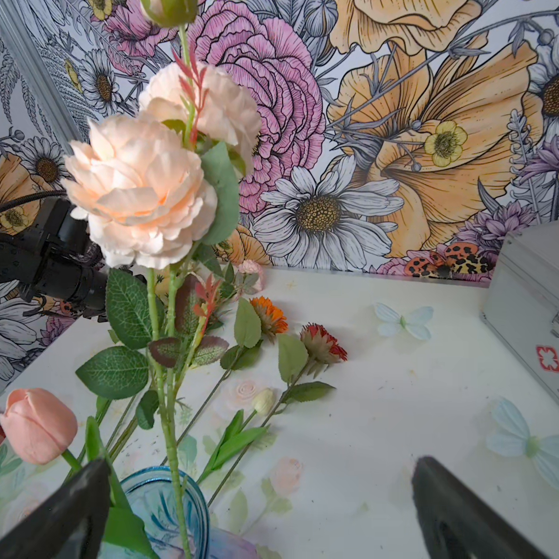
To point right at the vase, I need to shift 9 centimetres left and 15 centimetres down.
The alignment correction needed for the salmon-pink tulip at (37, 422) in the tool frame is 13 centimetres left and 6 centimetres down.
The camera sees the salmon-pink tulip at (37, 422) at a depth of 18 centimetres.
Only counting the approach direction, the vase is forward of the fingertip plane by 9 centimetres.
